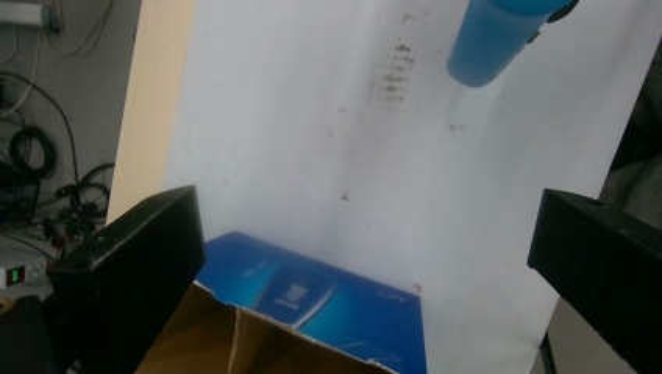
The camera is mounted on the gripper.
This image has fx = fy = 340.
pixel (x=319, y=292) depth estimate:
33cm
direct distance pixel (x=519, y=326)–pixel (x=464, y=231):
12cm
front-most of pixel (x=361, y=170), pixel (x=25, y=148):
pixel (x=361, y=170)
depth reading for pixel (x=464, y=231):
38cm
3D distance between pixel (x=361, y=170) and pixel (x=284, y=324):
20cm
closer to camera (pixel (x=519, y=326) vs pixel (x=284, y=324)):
pixel (x=284, y=324)
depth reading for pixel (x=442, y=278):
39cm
